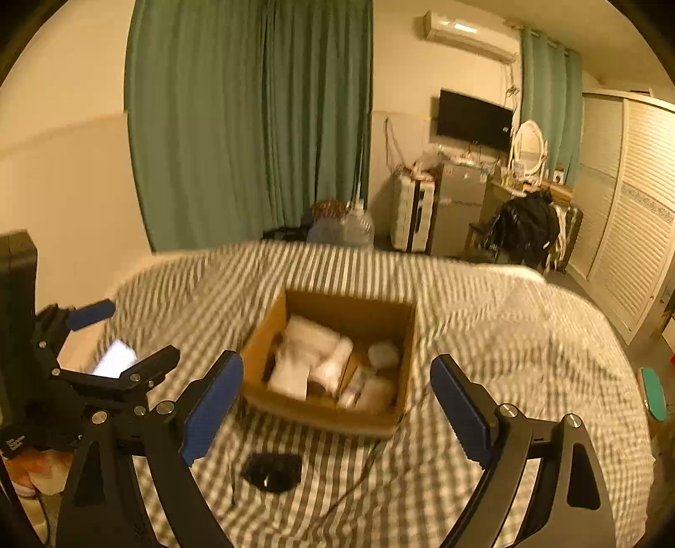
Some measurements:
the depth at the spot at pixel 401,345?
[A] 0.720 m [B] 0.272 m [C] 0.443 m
[C] 0.443 m
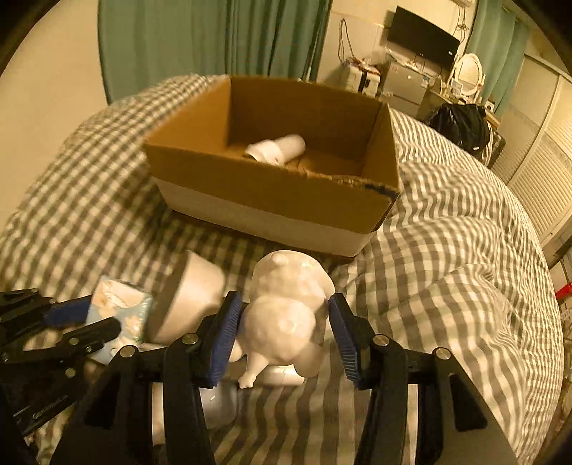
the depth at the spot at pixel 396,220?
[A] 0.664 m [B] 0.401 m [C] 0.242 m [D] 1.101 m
[C] 0.242 m
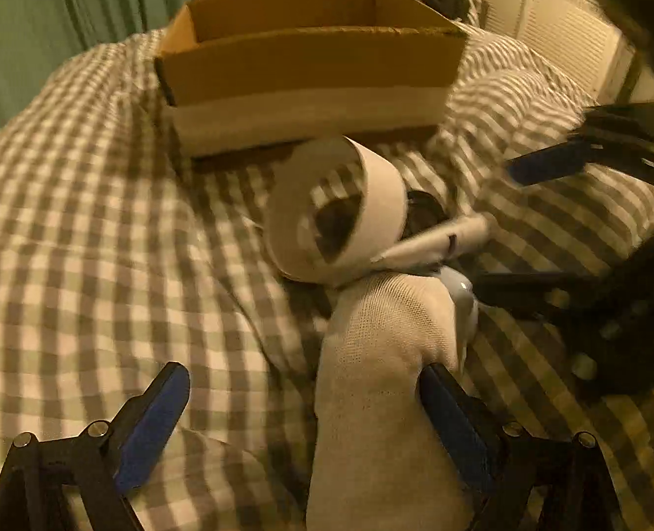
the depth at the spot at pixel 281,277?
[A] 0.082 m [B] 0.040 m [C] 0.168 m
[C] 0.168 m
